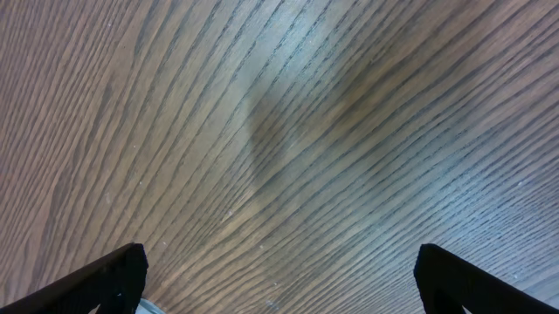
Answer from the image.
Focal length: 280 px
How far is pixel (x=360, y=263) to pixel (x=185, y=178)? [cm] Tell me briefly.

Measured point to point, pixel (x=360, y=263) and pixel (x=185, y=178) are 13.7cm apart.

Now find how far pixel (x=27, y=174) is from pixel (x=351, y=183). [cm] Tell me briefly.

The vector from pixel (x=351, y=183) to pixel (x=27, y=174) has a length of 26.0cm.

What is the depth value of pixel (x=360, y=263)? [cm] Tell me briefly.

The distance from the camera to pixel (x=360, y=263) is 19.7cm.

